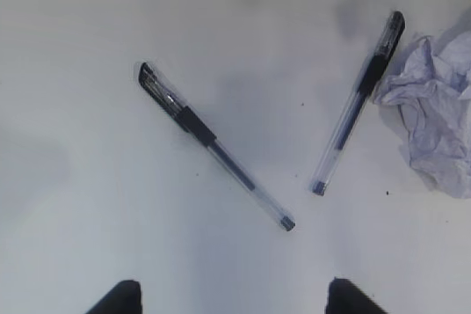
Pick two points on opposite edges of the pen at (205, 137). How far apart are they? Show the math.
True size ≈ 15.2 cm
Edges: (140, 69), (293, 228)
Size in the image = √((293 - 140)² + (228 - 69)²) = 221 px
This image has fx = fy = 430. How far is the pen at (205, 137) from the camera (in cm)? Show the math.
Distance = focal length × true size / size in the image = 430 × 15.2 / 221 = 29.6 cm
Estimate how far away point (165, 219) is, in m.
0.296
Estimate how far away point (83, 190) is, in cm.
28.6
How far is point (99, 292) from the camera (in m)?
0.287
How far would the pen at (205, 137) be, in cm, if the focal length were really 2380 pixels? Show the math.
Distance = focal length × true size / size in the image = 2380 × 15.2 / 221 = 163.7 cm
